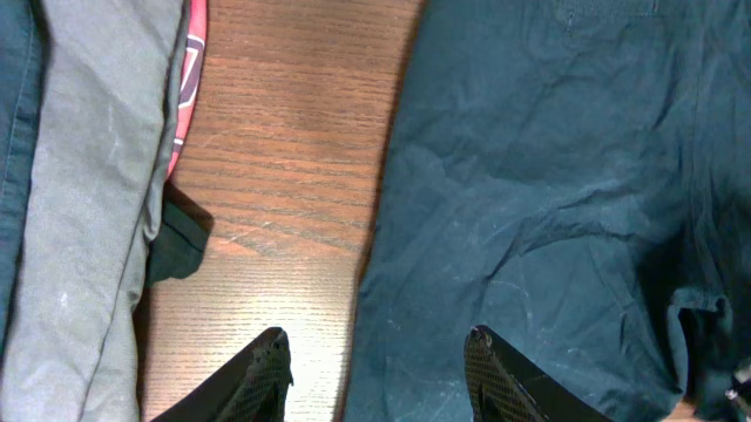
If I want the jaws centered on the grey garment seen at (113,35) vertically in the wrist view, how far up or down do I go in cm? Number only. Count up as positive.
6.7
How far does the TCP still need to travel forward to reach the level of the grey garment seen at (113,35) in cm? Number only.
17.9
Distance, please: fingertips to the blue cloth seen at (21,63). [cm] Number only.
25.9
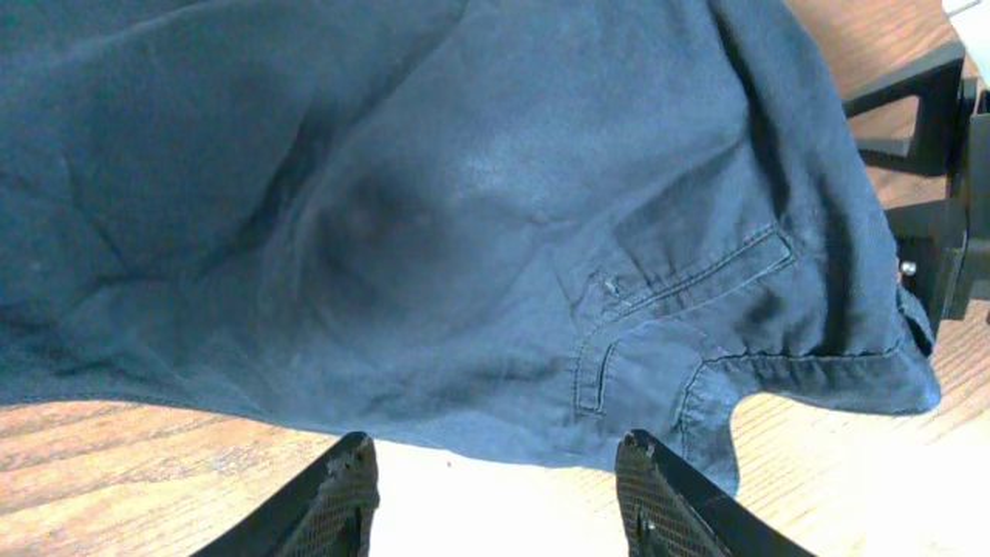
How far does the TCP still need to travel forward to reach the level of the grey garment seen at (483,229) in cm? Number only.
15.7
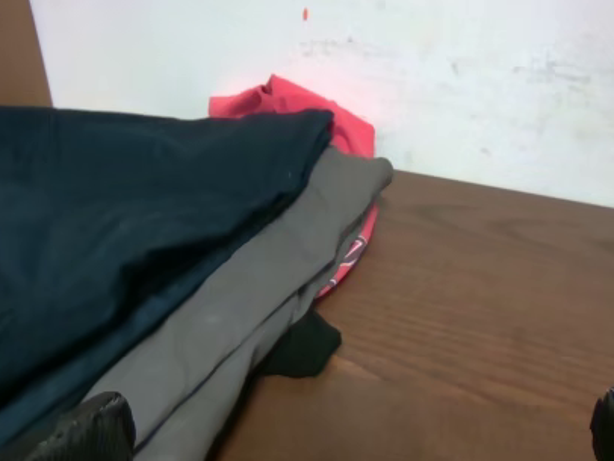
How far does the TCP still need to travel forward to reach the level of the grey cloth seen at (188,365) in cm? Number only.
13.9
